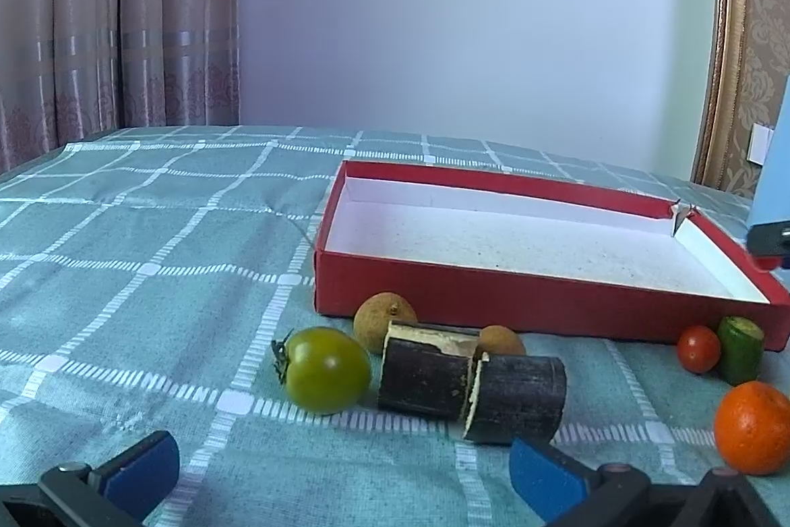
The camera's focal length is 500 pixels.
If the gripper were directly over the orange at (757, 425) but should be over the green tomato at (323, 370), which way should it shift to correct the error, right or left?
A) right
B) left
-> B
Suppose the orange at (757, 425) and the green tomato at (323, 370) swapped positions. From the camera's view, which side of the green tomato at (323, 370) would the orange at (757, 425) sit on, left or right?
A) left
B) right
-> A
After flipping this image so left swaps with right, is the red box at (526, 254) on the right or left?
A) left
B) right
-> A
